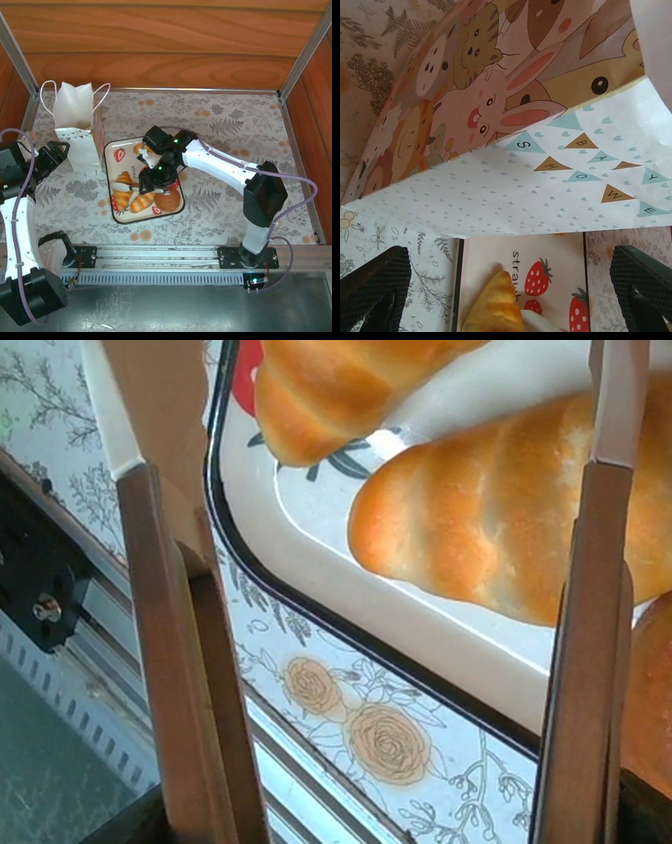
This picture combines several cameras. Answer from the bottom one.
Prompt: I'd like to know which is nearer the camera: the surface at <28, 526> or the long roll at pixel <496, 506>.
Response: The long roll at pixel <496, 506>

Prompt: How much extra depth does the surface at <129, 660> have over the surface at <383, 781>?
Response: About 64 mm

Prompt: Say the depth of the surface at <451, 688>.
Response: About 216 mm

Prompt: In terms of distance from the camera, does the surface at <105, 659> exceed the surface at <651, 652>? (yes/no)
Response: Yes

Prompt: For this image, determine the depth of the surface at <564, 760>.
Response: About 73 mm

